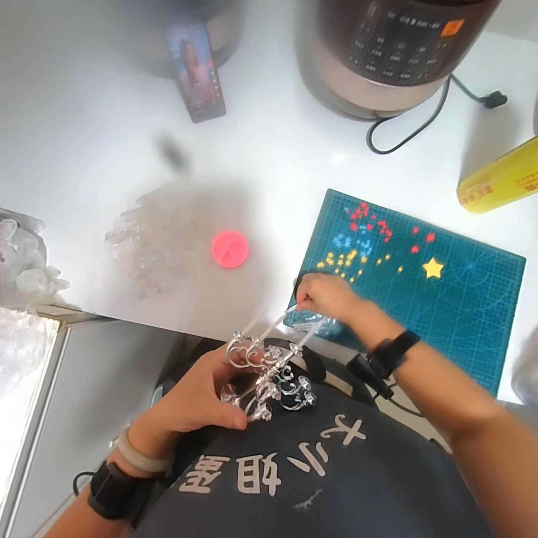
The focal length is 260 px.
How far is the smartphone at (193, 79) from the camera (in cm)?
49.4
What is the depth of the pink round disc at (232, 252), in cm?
52.3
